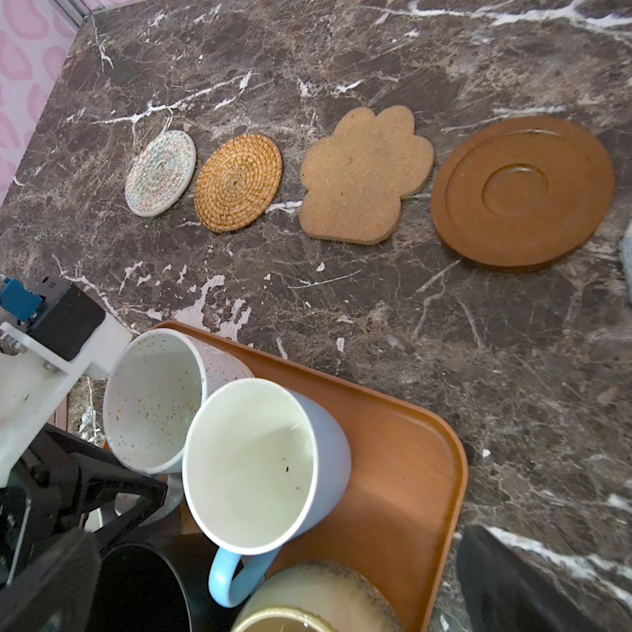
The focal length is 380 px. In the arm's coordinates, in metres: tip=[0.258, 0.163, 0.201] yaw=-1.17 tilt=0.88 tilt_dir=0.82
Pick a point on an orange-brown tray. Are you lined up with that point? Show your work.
Orange-brown tray: at (387, 530)
Going straight down, the gripper lands at: (395, 494)
Gap right in the picture ≈ -0.008 m
Gap up in the picture ≈ -0.022 m
Picture right, in the arm's axes = (cos(yaw), sin(yaw)) = (cos(-1.17), sin(-1.17)) = (0.390, -0.921)
Picture up, in the arm's axes = (-sin(yaw), cos(yaw)) = (0.921, 0.390)
Move = gap right · picture right + gap up · picture up = -0.008 · (0.390, -0.921) + (-0.022) · (0.921, 0.390) = (-0.023, -0.001) m
Target = tip + move = (0.258, 0.163) + (-0.023, -0.001) = (0.235, 0.162) m
Distance to move = √((-0.023)² + (-0.001)²) = 0.023 m
Lined up (within 0.02 m)? 0.023 ≥ 0.02, so no
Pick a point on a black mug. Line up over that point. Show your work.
Black mug: at (156, 621)
Going straight down, the gripper lands at: (395, 494)
Gap right in the picture ≈ -0.154 m
Gap up in the picture ≈ -0.074 m
Picture right, in the arm's axes = (cos(yaw), sin(yaw)) = (cos(-1.17), sin(-1.17)) = (0.390, -0.921)
Picture up, in the arm's axes = (-sin(yaw), cos(yaw)) = (0.921, 0.390)
Move = gap right · picture right + gap up · picture up = -0.154 · (0.390, -0.921) + (-0.074) · (0.921, 0.390) = (-0.128, 0.113) m
Target = tip + move = (0.258, 0.163) + (-0.128, 0.113) = (0.130, 0.276) m
Distance to move = √((-0.128)² + 0.113²) = 0.171 m
Lined up to begin with (within 0.02 m)? 0.171 ≥ 0.02, so no
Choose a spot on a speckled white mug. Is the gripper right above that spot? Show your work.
Speckled white mug: at (168, 372)
Going straight down, the gripper lands at: (395, 494)
Gap right in the picture ≈ -0.147 m
Gap up in the picture ≈ 0.082 m
Picture right, in the arm's axes = (cos(yaw), sin(yaw)) = (cos(-1.17), sin(-1.17)) = (0.390, -0.921)
Picture up, in the arm's axes = (-sin(yaw), cos(yaw)) = (0.921, 0.390)
Move = gap right · picture right + gap up · picture up = -0.147 · (0.390, -0.921) + 0.082 · (0.921, 0.390) = (0.018, 0.167) m
Target = tip + move = (0.258, 0.163) + (0.018, 0.167) = (0.276, 0.330) m
Distance to move = √(0.018² + 0.167²) = 0.168 m
Lined up (within 0.02 m)? 0.168 ≥ 0.02, so no
